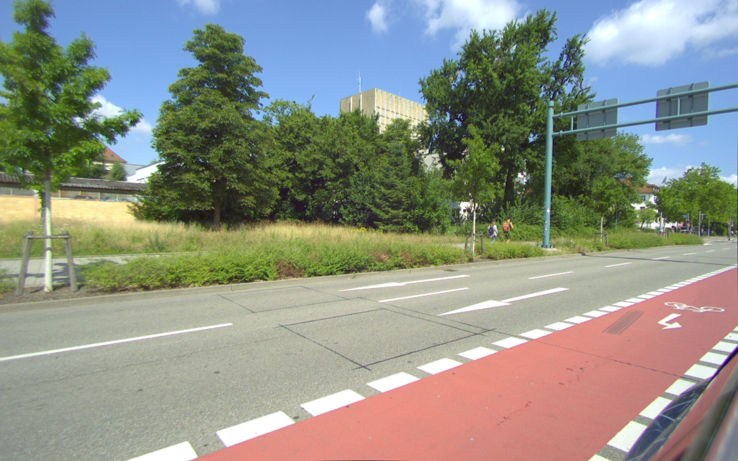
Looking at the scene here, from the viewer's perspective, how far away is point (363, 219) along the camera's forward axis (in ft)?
101

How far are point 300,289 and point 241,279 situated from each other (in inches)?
64.2

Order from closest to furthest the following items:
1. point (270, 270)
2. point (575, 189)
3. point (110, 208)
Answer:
1. point (270, 270)
2. point (110, 208)
3. point (575, 189)

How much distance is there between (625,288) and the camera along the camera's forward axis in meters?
9.50

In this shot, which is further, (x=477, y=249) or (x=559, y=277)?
(x=477, y=249)

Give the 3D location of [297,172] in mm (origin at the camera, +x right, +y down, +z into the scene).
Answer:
(-4870, -3777, 27850)

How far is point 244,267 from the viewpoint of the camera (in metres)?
9.40

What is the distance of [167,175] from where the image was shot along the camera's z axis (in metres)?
21.0

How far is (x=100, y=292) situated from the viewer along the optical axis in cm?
772

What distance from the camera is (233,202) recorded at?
2148 centimetres

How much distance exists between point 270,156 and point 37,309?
23.0 meters

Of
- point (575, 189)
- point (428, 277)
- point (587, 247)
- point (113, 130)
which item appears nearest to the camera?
point (113, 130)

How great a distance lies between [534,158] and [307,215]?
1834 centimetres

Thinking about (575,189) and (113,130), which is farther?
(575,189)

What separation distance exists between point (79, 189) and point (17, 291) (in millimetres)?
21249

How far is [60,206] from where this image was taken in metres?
23.8

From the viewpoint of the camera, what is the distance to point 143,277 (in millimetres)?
8087

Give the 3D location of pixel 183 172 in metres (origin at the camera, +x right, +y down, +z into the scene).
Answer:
(-8.96, -2.58, 18.95)

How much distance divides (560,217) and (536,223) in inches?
206

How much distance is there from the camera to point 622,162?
135 ft

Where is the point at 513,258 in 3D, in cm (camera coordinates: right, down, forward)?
(641, 135, 1641)

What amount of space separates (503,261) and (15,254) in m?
17.0

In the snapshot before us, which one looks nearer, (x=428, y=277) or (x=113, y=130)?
(x=113, y=130)
